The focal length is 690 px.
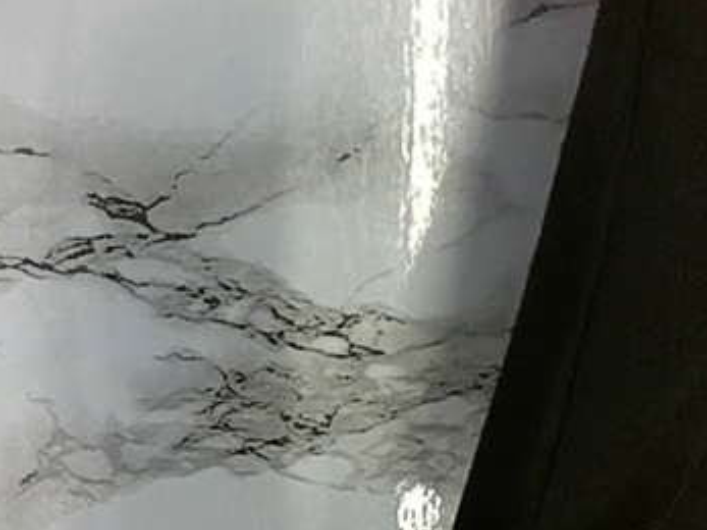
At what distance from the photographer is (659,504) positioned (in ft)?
0.46

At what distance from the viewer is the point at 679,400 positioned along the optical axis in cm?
13.7

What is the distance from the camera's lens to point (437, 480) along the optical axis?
0.492 ft

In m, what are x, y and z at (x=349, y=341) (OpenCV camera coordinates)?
(-0.001, 0.016, 0.145)

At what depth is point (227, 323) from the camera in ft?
0.47

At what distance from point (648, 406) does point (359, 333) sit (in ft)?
0.21

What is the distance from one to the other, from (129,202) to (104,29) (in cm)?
3.8

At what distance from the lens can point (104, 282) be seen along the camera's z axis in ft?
0.46

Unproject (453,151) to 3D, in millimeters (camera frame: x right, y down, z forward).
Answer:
(21, -24, 142)

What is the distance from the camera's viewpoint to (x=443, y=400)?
0.15 meters

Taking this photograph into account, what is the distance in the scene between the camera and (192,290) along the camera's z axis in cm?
14.2

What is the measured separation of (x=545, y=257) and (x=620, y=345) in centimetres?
2.4

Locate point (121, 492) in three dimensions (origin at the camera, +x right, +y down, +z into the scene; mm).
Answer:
(-54, 52, 147)

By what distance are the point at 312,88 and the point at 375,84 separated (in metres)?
0.01

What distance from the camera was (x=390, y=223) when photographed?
0.14 meters

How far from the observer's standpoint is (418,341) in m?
0.15

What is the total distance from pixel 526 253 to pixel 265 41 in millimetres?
72

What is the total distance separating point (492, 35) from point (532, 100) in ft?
0.06
